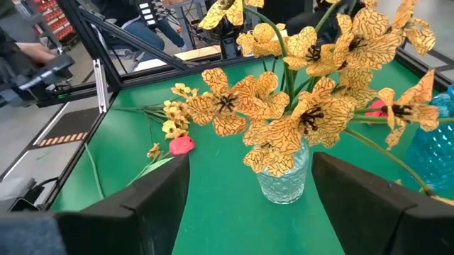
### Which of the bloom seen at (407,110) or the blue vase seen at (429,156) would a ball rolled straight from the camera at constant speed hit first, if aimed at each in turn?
the bloom

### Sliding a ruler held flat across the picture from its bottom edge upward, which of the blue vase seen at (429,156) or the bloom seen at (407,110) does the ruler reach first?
the blue vase

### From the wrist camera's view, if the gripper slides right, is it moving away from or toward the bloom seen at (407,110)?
toward

